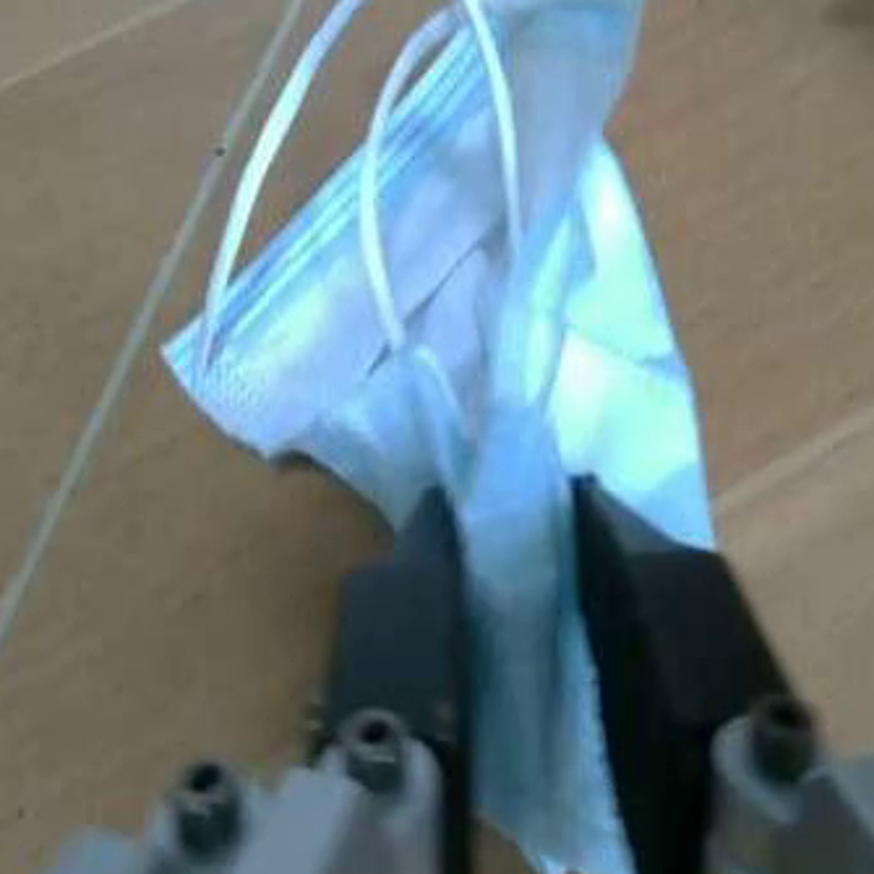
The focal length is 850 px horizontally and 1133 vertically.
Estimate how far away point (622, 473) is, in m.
0.14
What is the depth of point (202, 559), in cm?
16.2
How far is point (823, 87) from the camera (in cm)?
18.6
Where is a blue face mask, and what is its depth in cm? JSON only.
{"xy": [450, 324], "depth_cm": 15.6}
